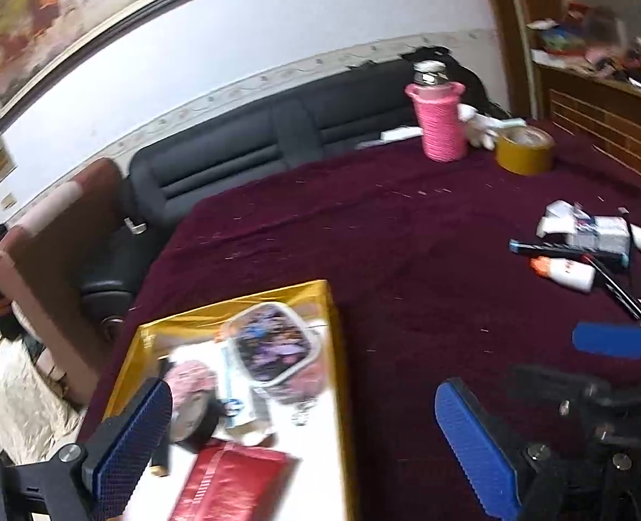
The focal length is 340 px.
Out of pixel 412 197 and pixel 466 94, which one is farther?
pixel 466 94

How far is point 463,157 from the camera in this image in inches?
22.41

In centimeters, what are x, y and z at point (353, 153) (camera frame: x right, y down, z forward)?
(7.5, -24.1, 72.3)

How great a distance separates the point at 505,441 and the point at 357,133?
1.523m

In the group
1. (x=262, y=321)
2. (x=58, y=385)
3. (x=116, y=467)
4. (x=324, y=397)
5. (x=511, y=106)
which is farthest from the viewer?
(x=511, y=106)

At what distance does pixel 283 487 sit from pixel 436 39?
1.966 m

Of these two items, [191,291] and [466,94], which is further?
[466,94]

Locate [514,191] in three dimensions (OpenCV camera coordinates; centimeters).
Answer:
(29.6, -11.0, 44.4)

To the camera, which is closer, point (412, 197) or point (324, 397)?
point (324, 397)

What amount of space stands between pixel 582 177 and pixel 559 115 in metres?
0.997

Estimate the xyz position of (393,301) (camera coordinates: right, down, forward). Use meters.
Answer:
(0.075, 0.042, 0.340)

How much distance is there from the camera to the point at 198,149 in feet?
4.765

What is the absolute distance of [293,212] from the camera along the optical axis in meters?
0.565

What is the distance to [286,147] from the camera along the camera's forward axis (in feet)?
4.756

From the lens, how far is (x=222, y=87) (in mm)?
1518

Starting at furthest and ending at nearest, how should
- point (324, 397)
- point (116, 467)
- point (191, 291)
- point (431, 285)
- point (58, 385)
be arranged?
point (58, 385)
point (191, 291)
point (431, 285)
point (324, 397)
point (116, 467)

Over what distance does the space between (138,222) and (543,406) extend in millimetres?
1740

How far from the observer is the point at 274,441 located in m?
0.239

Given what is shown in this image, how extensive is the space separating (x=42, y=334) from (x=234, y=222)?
3.701ft

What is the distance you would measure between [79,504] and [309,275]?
37.7 centimetres

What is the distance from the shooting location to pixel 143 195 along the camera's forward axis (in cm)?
148.7

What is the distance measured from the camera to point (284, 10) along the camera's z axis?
1328mm

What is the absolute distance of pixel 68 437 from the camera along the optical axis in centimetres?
114.9
